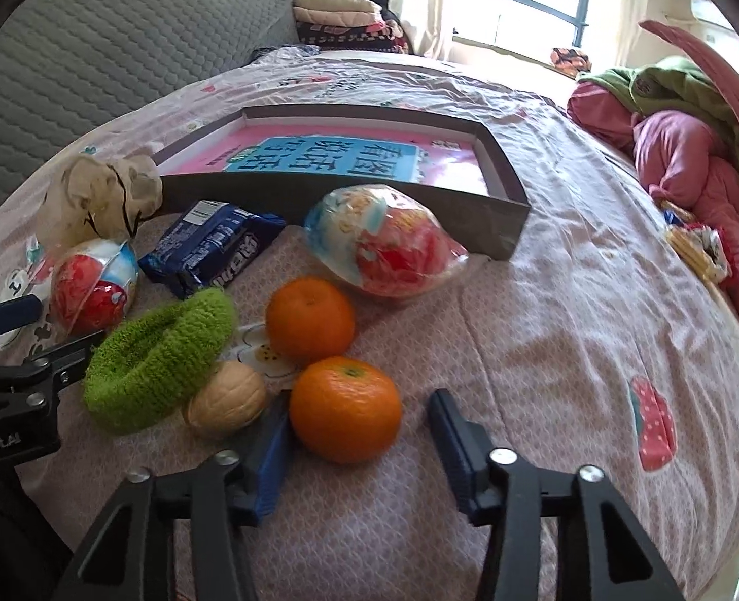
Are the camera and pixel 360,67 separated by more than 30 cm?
Yes.
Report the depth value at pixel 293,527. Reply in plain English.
Maybe 8.2 cm.
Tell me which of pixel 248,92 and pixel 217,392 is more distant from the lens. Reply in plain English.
Pixel 248,92 is more distant.
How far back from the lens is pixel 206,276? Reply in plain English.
I'd estimate 13.9 cm.
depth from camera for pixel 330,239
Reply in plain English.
It's 12.9 cm away.
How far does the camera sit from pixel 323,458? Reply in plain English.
That's 9.6 cm.
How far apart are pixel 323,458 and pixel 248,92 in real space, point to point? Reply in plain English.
~63.1 cm
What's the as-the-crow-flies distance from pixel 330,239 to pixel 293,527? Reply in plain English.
11.2 cm
